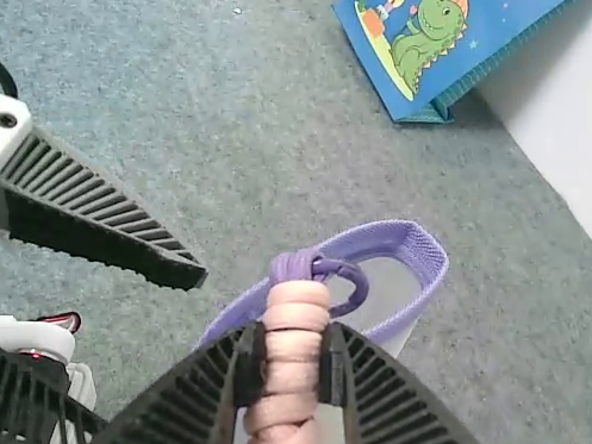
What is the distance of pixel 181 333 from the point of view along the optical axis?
1.243ft

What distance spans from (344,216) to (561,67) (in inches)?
11.14

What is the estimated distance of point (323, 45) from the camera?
630 millimetres

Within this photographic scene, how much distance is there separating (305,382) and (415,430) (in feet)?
0.142

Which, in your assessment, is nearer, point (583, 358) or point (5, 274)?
point (5, 274)

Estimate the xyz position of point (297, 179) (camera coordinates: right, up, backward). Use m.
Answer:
(0.001, 0.039, -0.494)

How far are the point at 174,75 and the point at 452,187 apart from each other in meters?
0.297

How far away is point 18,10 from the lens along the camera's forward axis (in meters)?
0.543

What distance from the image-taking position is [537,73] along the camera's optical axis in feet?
1.868

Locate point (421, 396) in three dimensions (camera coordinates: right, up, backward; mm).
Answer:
(24, -34, -103)

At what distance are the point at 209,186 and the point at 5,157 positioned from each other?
0.322 m

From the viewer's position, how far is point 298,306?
142mm

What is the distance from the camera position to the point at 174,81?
534 mm

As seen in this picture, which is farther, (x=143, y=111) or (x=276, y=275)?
(x=143, y=111)

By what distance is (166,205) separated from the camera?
442 mm

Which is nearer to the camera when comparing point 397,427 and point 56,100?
point 397,427

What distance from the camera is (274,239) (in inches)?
17.57

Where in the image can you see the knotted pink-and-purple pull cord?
(292,306)
